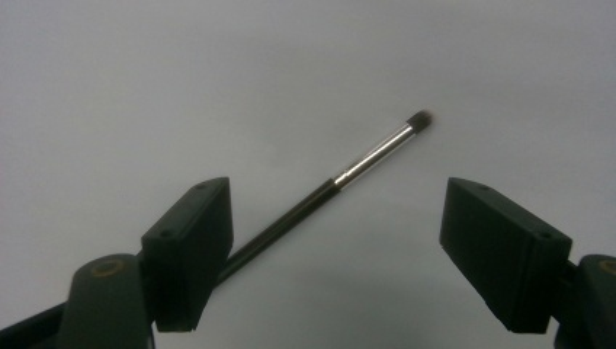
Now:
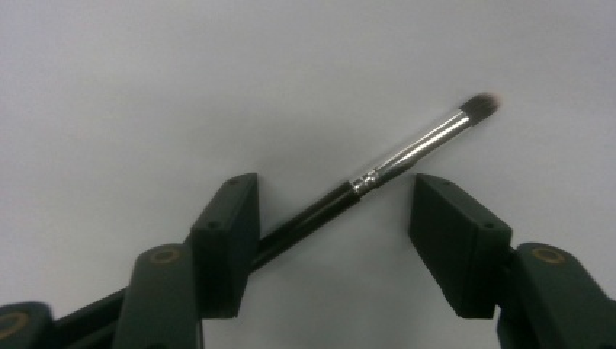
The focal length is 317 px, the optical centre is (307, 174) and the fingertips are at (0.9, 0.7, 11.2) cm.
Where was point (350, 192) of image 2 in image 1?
[332, 186]
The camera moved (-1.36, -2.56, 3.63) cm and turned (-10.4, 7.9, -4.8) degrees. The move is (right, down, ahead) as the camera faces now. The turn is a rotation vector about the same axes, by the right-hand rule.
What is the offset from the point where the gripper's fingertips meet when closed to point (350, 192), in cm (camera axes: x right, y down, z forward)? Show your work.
In image 1: (332, 186)
Lens distortion: small
Without the rotation = (332, 186) rotated by (10.4, -7.9, 4.8) degrees = (290, 128)
Disparity in y = 128 - 192 = -64 px
Pixels from centre = 128 - 174 = -46 px
Depth = (focal length * move down - pixels from centre * move ahead) / disparity = (317 * (-2.56) - (-46) * 3.63) / (-64) = (-811.52 - (-166.98)) / (-64) = -644.54 / (-64) = 10.1 cm
Right of the camera = (x - centre x) * depth / focal length = (350 - 307) * 10.1 / 317 = 1.4 cm
Down from the camera = (y - centre y) * depth / focal length = (192 - 174) * 10.1 / 317 = 0.6 cm
Offset = (right, down, depth) - fingertips = (1.4, 0.6, 10.1) - (0.9, 0.7, 11.2) = (0.5, -0.1, -1.1) cm
Would closing now pinch that exact spot? yes
